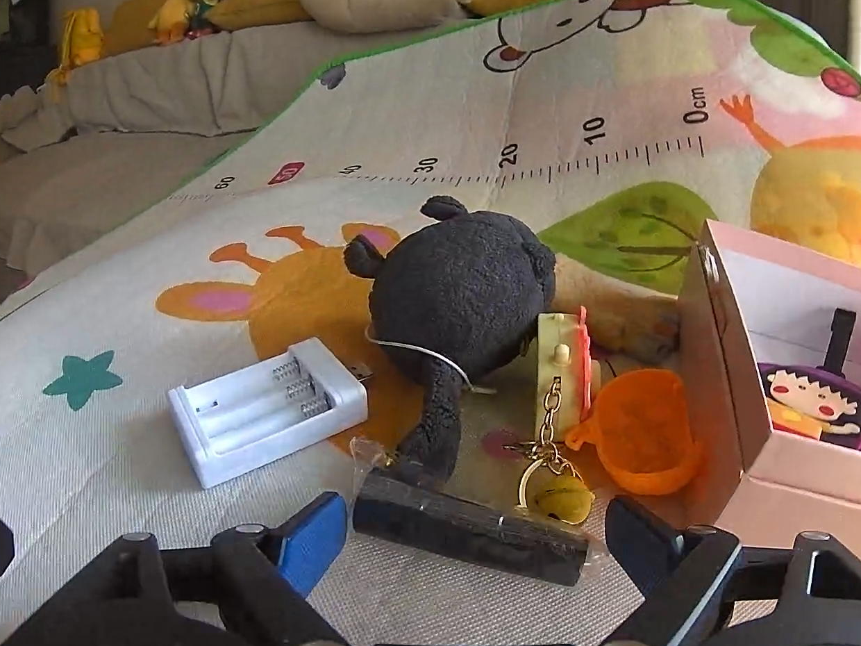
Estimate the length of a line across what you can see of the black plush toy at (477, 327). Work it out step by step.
Real size ≈ 7.2 cm
Endpoints: (385, 353), (547, 309)
Size in the image = √((547 - 385)² + (353 - 309)²) = 168 px
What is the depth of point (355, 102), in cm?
63.3
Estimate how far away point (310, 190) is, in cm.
47.0
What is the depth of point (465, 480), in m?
0.192
